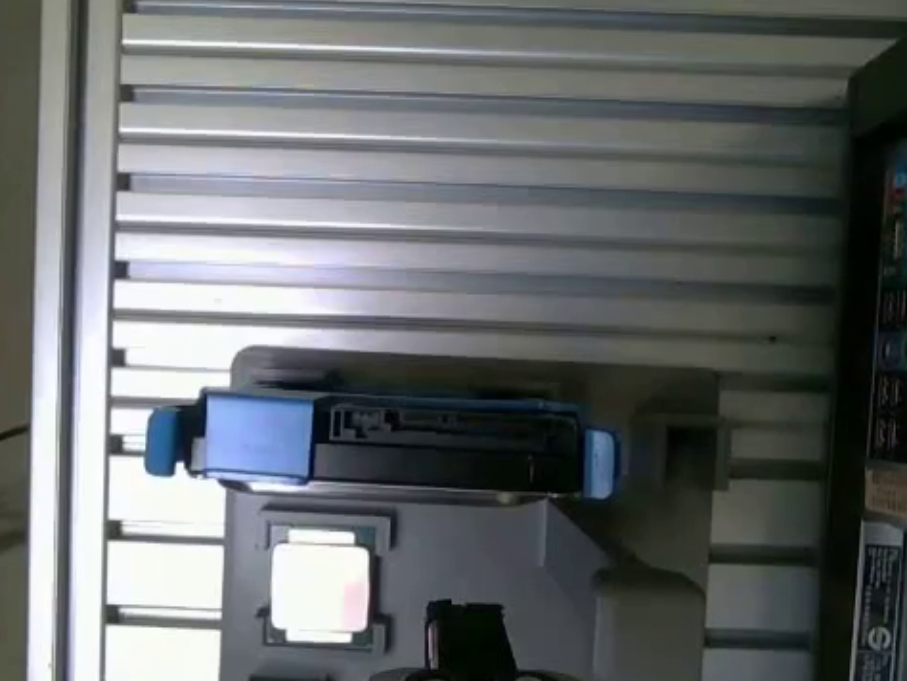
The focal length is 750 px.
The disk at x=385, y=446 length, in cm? 11.0 centimeters
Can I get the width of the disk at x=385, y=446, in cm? 2.5 centimeters
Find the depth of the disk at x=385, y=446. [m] 0.186 meters
